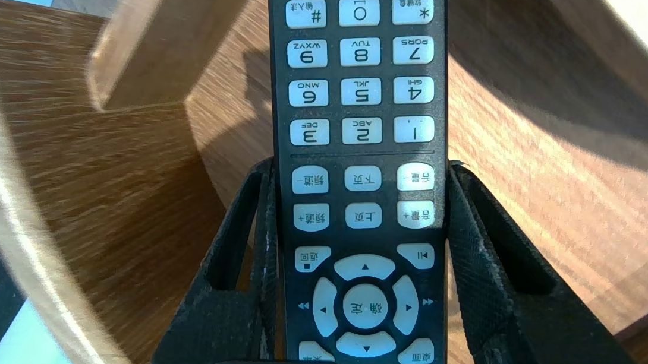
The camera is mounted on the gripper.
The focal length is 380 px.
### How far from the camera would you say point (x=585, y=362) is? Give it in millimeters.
64 millimeters

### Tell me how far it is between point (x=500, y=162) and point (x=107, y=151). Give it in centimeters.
17.4 centimeters

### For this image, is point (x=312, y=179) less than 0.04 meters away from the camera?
no

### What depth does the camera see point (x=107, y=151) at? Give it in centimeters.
15.1 centimeters

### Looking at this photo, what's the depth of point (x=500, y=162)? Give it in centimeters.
18.3 centimeters

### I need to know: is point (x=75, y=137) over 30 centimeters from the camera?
no

